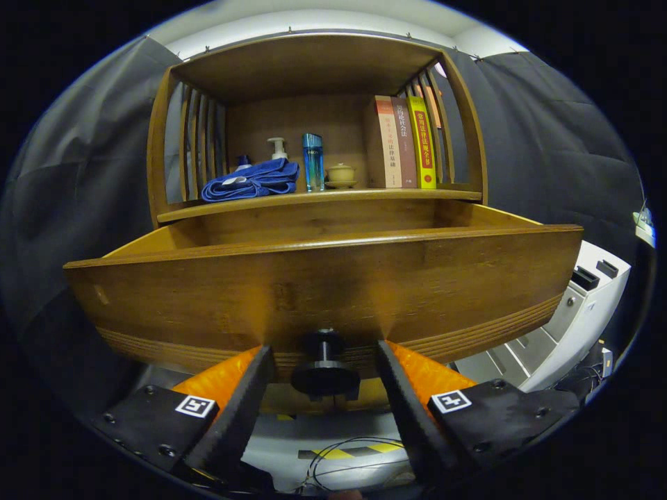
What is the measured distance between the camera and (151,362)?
0.140 m

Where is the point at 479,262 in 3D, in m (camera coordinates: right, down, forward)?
(0.097, 0.008, 0.129)

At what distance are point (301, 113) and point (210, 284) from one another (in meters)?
0.688

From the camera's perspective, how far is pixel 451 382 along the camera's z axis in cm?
7.9

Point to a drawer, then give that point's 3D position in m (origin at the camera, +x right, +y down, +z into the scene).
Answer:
(317, 292), at (-0.009, 0.027, 0.127)

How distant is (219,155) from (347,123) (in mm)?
401

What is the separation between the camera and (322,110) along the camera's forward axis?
1.909 feet

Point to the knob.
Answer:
(324, 368)

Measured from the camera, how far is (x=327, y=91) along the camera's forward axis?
0.547 metres

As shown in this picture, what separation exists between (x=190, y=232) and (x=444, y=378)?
1.469 feet

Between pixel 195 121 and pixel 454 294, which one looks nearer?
pixel 454 294

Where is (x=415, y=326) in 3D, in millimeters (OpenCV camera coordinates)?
(58, 60, 143)

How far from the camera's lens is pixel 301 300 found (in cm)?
12.9

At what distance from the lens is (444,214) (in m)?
0.418

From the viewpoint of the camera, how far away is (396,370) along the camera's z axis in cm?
10.1

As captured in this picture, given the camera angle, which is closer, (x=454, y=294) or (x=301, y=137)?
(x=454, y=294)

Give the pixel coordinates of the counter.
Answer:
[317,197]

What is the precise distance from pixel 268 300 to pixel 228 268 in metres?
0.032

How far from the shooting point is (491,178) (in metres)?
1.067

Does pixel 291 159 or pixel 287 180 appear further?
pixel 291 159
